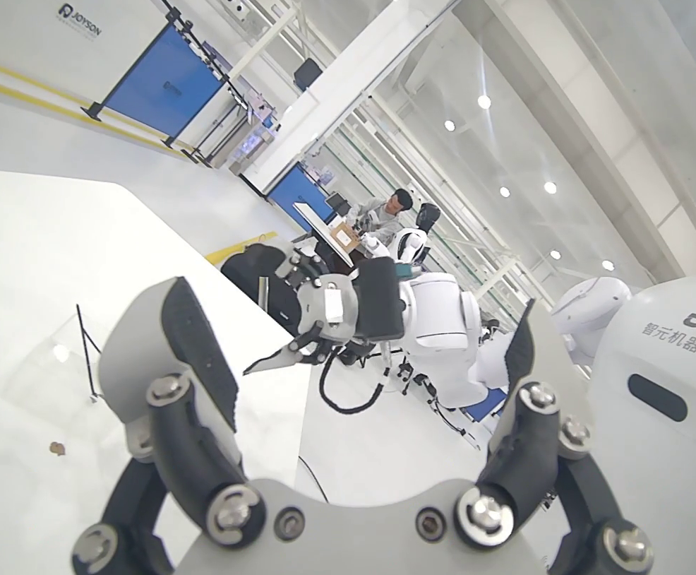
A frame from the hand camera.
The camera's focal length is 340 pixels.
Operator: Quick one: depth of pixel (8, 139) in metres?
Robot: 1.73
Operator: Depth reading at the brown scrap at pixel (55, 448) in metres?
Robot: 0.27
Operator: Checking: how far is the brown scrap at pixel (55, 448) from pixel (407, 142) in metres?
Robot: 6.42
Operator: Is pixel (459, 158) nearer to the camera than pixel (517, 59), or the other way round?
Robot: pixel (517, 59)
